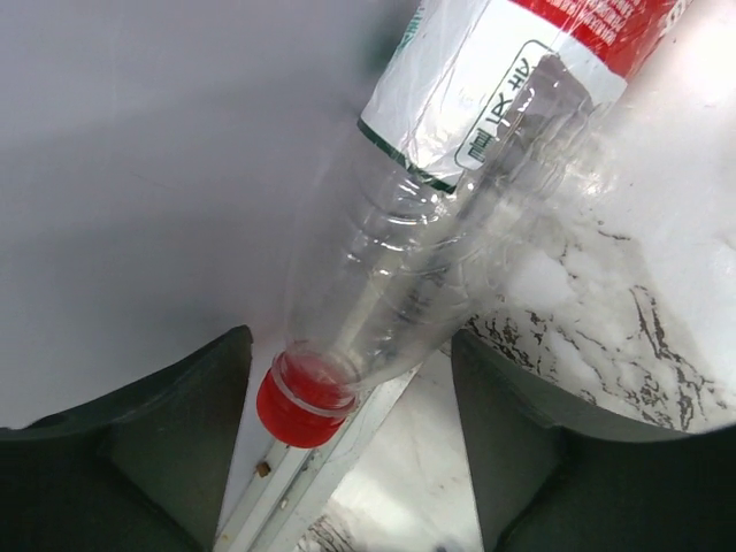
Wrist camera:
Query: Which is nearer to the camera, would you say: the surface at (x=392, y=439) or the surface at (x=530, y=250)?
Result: The surface at (x=530, y=250)
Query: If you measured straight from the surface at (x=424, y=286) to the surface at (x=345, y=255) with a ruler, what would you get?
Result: Approximately 0.021m
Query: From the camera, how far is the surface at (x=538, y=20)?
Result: Approximately 0.090m
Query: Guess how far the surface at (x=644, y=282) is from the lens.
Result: Approximately 0.124m
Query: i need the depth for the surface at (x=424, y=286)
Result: Approximately 0.111m
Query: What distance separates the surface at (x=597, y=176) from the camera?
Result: Approximately 0.126m
